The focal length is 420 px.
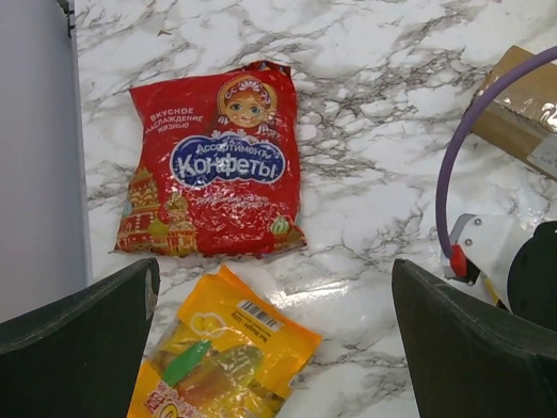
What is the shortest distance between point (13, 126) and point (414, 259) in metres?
0.484

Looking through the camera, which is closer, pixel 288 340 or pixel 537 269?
pixel 537 269

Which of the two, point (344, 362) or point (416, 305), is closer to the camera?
point (416, 305)

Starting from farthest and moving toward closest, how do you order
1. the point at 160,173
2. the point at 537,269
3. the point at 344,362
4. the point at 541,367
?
the point at 160,173
the point at 344,362
the point at 537,269
the point at 541,367

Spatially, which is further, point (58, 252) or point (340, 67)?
point (340, 67)

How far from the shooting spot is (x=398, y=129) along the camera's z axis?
0.504m

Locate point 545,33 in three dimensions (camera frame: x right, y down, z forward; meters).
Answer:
(0.336, -0.221, 0.512)

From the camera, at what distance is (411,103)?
1.677 ft

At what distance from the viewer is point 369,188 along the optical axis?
0.487 metres

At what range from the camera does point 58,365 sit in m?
0.087

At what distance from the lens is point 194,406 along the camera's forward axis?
373 millimetres

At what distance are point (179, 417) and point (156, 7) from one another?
0.550 m

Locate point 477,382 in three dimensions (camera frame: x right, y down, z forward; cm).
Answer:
(3.9, 3.4, 8.1)

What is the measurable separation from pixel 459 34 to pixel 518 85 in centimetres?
15.3

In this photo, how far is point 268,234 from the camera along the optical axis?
0.456 meters

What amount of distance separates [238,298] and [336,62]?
330 millimetres

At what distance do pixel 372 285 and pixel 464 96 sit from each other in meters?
0.259

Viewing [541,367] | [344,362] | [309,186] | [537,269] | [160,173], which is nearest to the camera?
[541,367]

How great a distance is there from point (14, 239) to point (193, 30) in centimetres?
36.0

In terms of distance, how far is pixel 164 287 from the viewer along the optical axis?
0.489 meters

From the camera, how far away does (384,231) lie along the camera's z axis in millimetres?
469

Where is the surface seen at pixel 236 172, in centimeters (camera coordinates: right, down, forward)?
(-4.6, -4.0, 46.4)

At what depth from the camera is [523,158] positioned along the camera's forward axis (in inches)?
18.15
